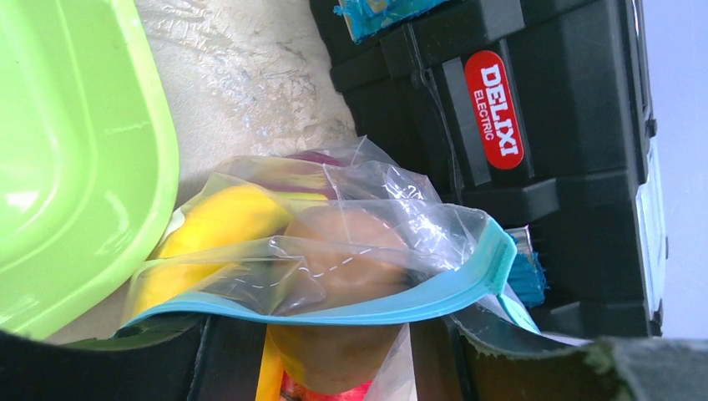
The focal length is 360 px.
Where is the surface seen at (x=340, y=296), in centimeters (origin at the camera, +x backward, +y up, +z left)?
(-11.1, -2.9, 0.6)

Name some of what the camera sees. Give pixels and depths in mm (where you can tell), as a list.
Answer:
- zip strip (376, 308)
- yellow banana (225, 221): 143 mm

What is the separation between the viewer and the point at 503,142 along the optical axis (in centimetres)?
24.1

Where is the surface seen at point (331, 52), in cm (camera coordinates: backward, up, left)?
(-31.0, 12.9, 2.3)

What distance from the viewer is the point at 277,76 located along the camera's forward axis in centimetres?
28.2

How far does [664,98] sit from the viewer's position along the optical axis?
0.43 m

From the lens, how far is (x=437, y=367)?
89 mm

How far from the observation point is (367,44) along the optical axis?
27.1 cm

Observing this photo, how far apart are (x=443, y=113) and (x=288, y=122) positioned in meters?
0.12

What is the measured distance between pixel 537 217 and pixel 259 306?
0.20 metres

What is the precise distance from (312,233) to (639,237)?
8.89 inches

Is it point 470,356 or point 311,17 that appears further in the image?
point 311,17

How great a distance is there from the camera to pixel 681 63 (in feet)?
1.37

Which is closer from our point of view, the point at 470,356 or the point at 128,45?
the point at 470,356

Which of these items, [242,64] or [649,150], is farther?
[649,150]

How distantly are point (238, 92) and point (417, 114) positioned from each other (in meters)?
0.13

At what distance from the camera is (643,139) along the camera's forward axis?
0.23m

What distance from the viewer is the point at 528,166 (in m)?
0.24
